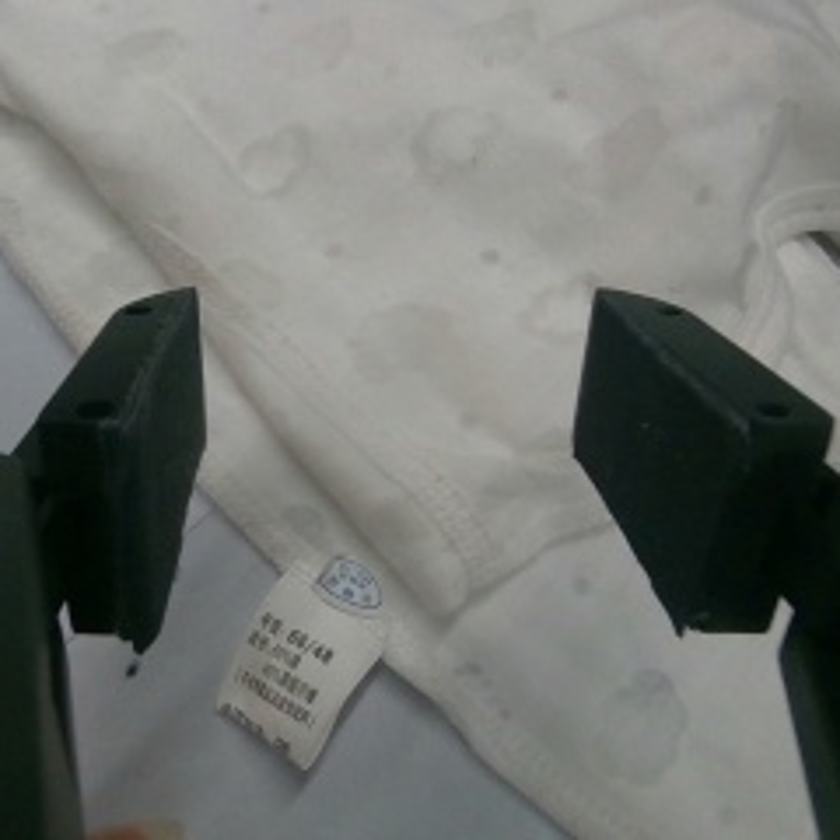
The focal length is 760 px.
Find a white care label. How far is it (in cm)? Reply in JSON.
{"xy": [309, 663], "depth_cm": 12.6}
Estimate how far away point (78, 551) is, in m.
0.080
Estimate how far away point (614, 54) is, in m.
0.167
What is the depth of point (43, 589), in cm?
6.4
